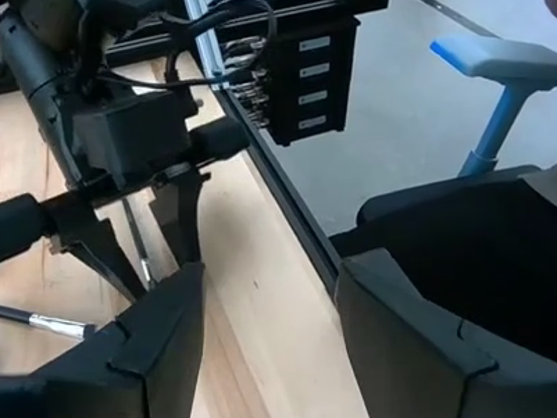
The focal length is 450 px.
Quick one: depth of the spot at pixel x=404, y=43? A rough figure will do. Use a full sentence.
Judging by eye, the spot at pixel x=404, y=43 is 226 cm from the camera.
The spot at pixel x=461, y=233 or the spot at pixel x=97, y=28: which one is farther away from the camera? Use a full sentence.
Of the spot at pixel x=461, y=233 and the spot at pixel x=97, y=28, the one with the larger depth is the spot at pixel x=461, y=233.
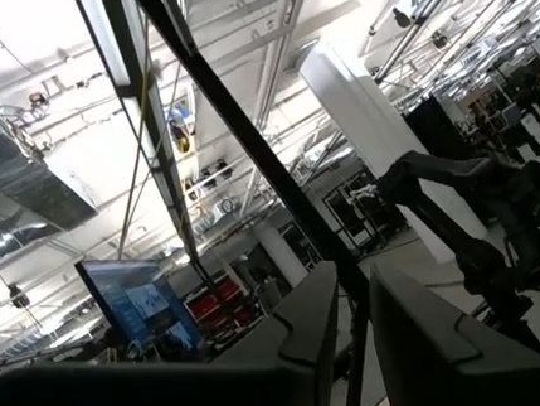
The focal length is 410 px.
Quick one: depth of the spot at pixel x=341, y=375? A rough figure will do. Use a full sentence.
Judging by eye, the spot at pixel x=341, y=375 is 115 cm from the camera.
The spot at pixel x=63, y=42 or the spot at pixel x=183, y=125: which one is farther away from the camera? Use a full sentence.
Of the spot at pixel x=63, y=42 and the spot at pixel x=183, y=125, the one with the larger depth is the spot at pixel x=183, y=125.
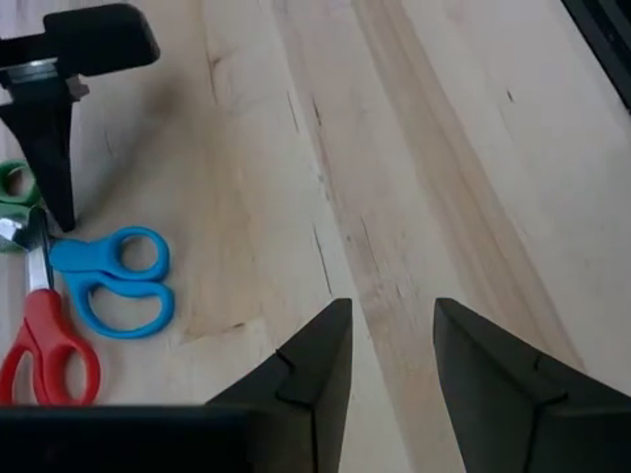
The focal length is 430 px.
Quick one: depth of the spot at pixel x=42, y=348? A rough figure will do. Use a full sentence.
Judging by eye, the spot at pixel x=42, y=348 is 22 cm from the camera.
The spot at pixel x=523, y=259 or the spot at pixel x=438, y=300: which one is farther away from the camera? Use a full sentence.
Of the spot at pixel x=523, y=259 and the spot at pixel x=438, y=300, the one with the larger depth is the spot at pixel x=523, y=259.
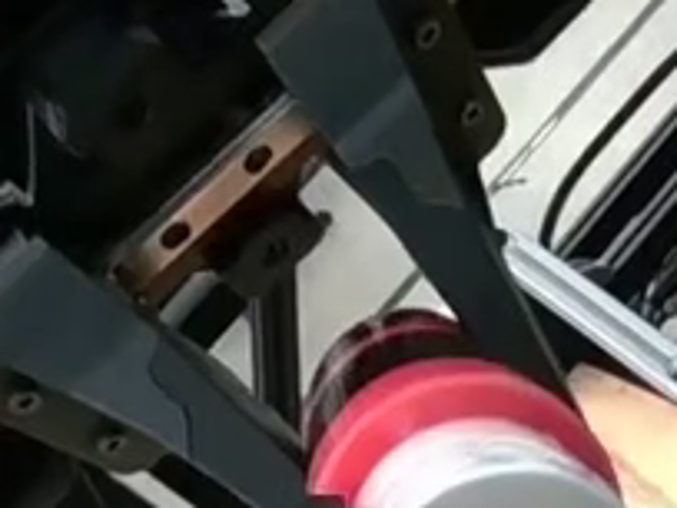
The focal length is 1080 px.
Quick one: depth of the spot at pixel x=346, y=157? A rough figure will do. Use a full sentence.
Judging by eye, the spot at pixel x=346, y=157 is 17 cm from the camera.
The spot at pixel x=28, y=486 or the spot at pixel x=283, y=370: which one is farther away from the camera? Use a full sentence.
Of the spot at pixel x=28, y=486 and the spot at pixel x=283, y=370, the one with the larger depth is the spot at pixel x=283, y=370.
